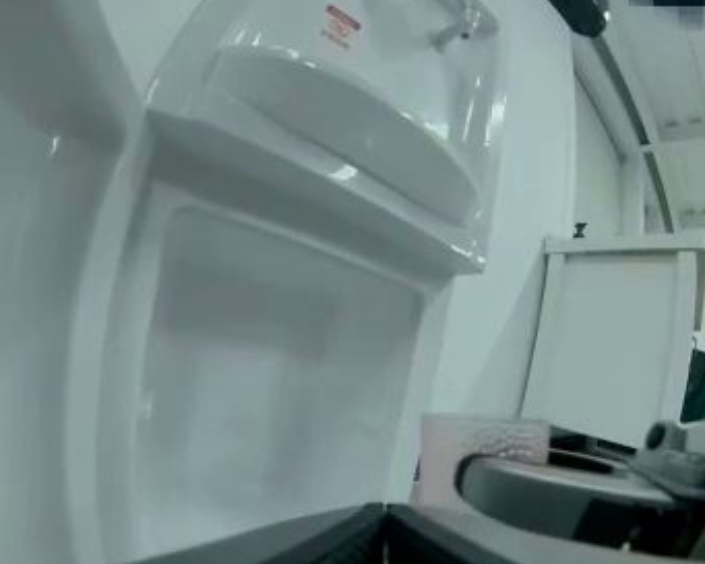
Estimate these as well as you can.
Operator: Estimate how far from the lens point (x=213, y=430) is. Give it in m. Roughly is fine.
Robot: around 0.33 m
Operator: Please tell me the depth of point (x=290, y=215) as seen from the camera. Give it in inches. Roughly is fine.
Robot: around 9 in
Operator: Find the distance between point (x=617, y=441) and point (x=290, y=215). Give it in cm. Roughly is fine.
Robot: around 96 cm
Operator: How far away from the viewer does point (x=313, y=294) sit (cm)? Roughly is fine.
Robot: around 39 cm
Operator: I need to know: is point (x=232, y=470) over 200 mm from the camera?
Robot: yes
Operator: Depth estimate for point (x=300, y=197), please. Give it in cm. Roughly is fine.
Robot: around 22 cm
